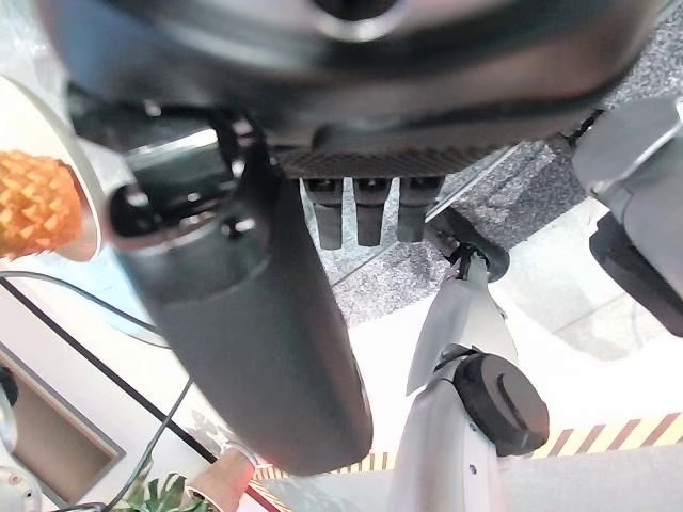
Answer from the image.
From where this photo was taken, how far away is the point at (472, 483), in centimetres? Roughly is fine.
20 cm

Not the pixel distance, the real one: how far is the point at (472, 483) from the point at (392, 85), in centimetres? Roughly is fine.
24 cm

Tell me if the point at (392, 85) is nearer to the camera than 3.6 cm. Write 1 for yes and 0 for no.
0

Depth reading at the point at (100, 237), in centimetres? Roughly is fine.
30 cm

